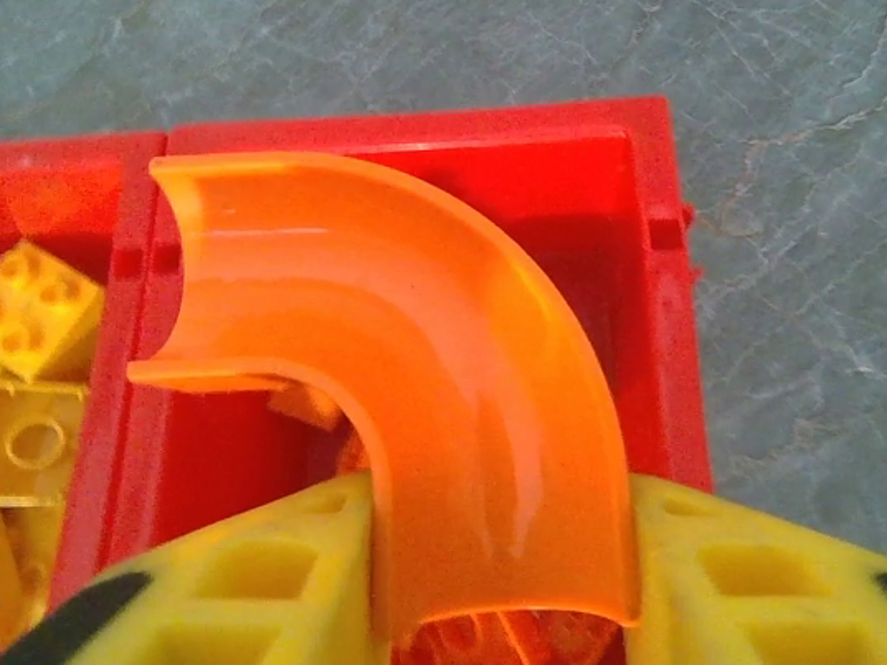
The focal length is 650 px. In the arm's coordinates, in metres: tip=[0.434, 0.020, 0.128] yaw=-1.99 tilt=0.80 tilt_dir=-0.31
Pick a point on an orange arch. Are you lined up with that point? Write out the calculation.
Orange arch: pixel (403, 352)
Spot straight below the gripper: (511, 506)
Gap right in the image ≈ -0.013 m
Gap up in the image ≈ 0.020 m
Image right, in the arm's axes = (cos(yaw), sin(yaw)) = (cos(-1.99), sin(-1.99)) = (-0.407, -0.913)
Image up, in the arm's axes = (-sin(yaw), cos(yaw)) = (0.913, -0.407)
Move = gap right × image right + gap up × image up = -0.013 × (-0.407, -0.913) + 0.020 × (0.913, -0.407) = (0.024, 0.004) m
Goal = tip + move = (0.434, 0.020) + (0.024, 0.004) = (0.458, 0.024) m
Length of the move = √(0.024² + 0.004²) = 0.024 m
Lined up (within 0.02 m)? 0.024 ≥ 0.02, so no
